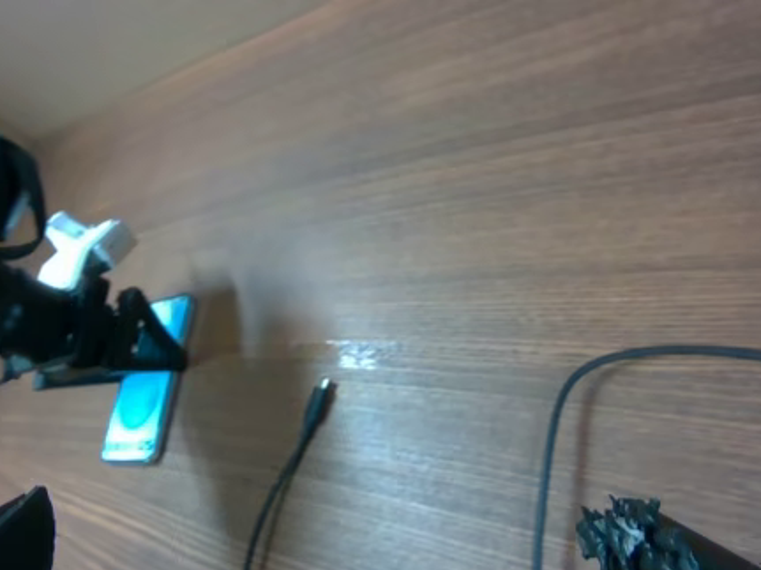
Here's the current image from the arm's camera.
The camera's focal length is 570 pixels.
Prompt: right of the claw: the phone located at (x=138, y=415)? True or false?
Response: false

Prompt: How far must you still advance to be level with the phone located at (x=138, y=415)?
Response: 31.6 cm

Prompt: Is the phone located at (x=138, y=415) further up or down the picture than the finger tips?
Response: up

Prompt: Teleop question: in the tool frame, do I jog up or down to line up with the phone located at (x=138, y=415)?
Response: down

